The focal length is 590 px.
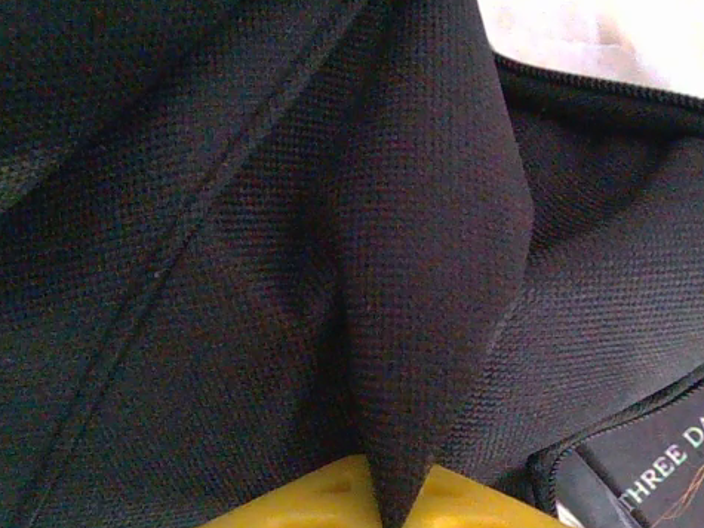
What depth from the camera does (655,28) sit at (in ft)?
1.236

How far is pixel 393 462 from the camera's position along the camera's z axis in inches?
3.03

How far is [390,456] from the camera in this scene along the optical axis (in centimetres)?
7.7

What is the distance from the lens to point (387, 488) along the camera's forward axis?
7.9cm

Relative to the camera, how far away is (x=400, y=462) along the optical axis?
0.251ft

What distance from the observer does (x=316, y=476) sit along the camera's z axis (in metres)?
0.082

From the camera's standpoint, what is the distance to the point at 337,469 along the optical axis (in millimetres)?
84

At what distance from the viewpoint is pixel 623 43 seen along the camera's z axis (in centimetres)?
36.6
